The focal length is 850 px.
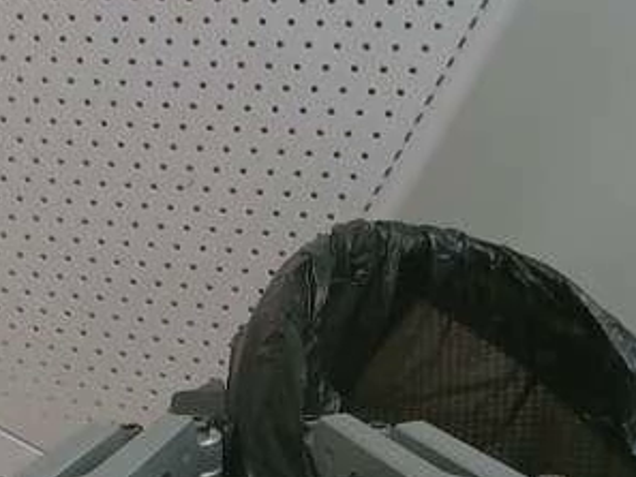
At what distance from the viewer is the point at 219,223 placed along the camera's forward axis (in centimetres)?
59.1

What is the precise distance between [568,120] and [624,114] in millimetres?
64

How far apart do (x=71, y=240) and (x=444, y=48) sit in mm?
291

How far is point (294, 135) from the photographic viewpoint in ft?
1.88

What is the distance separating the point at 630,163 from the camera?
3.588 ft

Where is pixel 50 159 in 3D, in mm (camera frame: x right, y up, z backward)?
(-191, 57, -585)

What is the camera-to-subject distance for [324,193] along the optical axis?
0.58 metres

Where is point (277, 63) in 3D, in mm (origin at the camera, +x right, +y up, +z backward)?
(-27, 117, -560)

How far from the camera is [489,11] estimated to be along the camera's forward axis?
554 mm

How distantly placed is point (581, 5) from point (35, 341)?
763mm

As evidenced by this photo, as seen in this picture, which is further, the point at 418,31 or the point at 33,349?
the point at 33,349

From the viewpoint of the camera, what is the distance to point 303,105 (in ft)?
1.86

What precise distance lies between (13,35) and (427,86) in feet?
0.93

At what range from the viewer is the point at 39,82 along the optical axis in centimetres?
57.0

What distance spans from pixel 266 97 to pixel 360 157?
0.246ft

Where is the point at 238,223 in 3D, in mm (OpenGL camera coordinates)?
(-56, 11, -591)

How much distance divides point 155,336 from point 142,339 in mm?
10

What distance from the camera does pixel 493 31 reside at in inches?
22.40

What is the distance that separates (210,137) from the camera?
1.886ft
